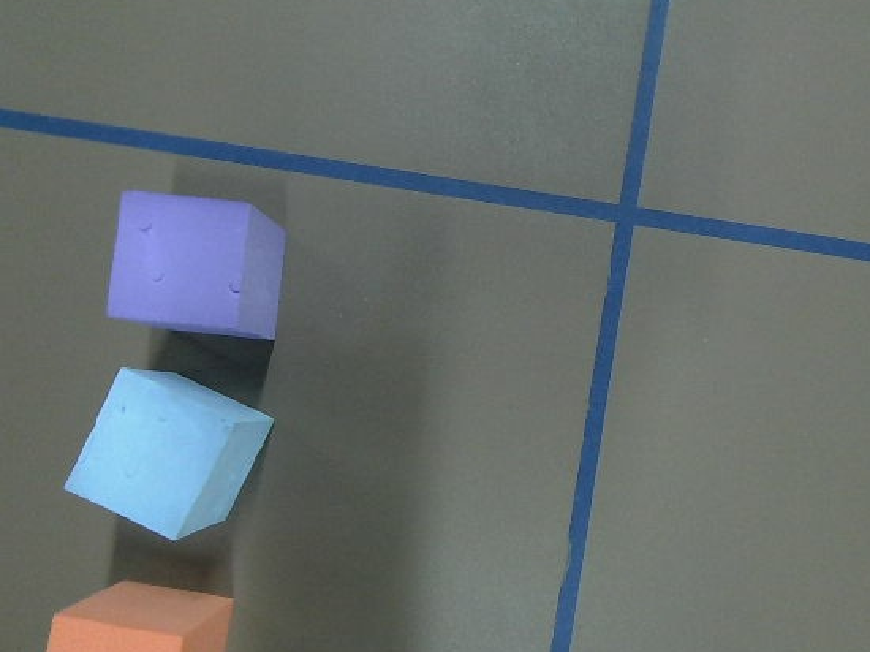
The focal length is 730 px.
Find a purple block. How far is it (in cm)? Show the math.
Position in the image: (195, 258)
Edges: (114, 256), (281, 273)
Size in the image = sqrt((281 - 114)**2 + (273 - 256)**2) = 168 px
Real size ~ 8.0 cm
Distance = focal length * real size / size in the image = 730 * 8.0 / 168 = 34.8 cm
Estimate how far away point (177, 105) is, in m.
0.406
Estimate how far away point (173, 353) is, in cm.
39.9
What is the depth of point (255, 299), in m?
0.363
